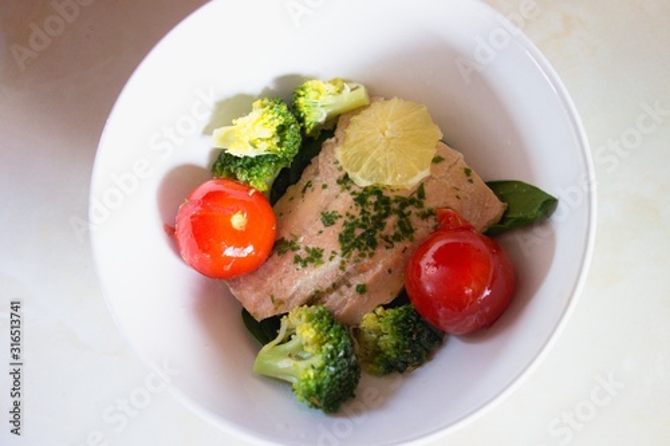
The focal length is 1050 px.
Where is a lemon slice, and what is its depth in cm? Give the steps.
Pixel: (389, 145)
Endpoints: (342, 165), (434, 125)
Apparent size = √((434 - 342)² + (165 - 125)²) = 100 px
Physical size ≈ 4.6 cm
Distance = focal length × physical size / apparent size = 1050 × 4.6 / 100 = 48.3 cm
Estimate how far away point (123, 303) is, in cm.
45.6
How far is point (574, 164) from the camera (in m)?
0.44
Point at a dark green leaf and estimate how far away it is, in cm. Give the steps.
Pixel: (520, 205)
Endpoints: (487, 231), (556, 198)
Apparent size = √((556 - 487)² + (231 - 198)²) = 76 px
Physical size ≈ 3.4 cm
Distance = focal length × physical size / apparent size = 1050 × 3.4 / 76 = 47.0 cm
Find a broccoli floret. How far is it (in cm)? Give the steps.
Pixel: (312, 358)
Endpoints: (282, 318), (346, 399)
Apparent size = √((346 - 282)² + (399 - 318)²) = 103 px
Physical size ≈ 4.5 cm
Distance = focal length × physical size / apparent size = 1050 × 4.5 / 103 = 45.9 cm
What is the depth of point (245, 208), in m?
0.47
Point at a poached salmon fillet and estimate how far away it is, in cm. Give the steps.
Pixel: (355, 235)
Endpoints: (235, 296), (476, 176)
Apparent size = √((476 - 235)² + (296 - 176)²) = 269 px
Physical size ≈ 12.3 cm
Distance = focal length × physical size / apparent size = 1050 × 12.3 / 269 = 48.0 cm
